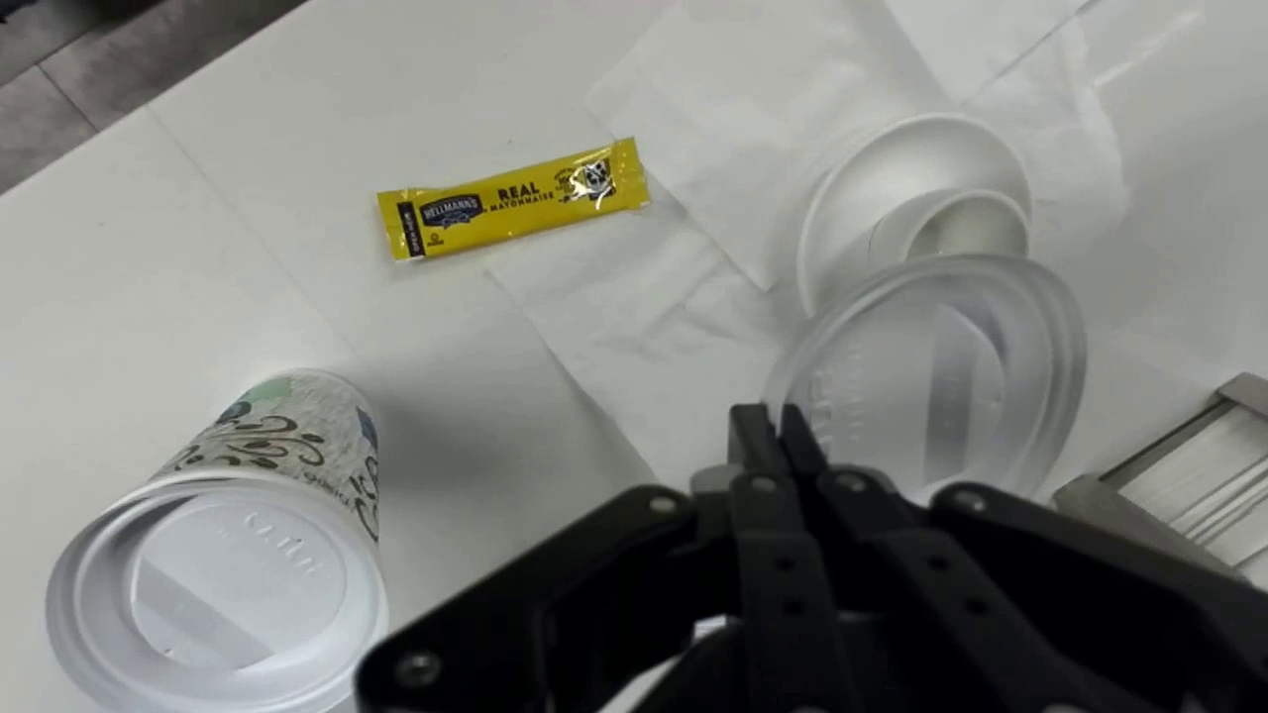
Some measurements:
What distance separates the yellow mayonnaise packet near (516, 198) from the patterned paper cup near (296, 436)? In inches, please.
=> It comes to 5.0 inches.
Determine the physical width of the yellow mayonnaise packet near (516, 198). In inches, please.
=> It's about 1.0 inches across.
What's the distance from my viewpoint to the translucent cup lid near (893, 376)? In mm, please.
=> The camera is 191 millimeters from the translucent cup lid near (893, 376).
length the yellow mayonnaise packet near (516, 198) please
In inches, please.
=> Roughly 4.4 inches at its longest.
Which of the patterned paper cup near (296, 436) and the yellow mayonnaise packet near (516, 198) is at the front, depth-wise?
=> The patterned paper cup sits closer.
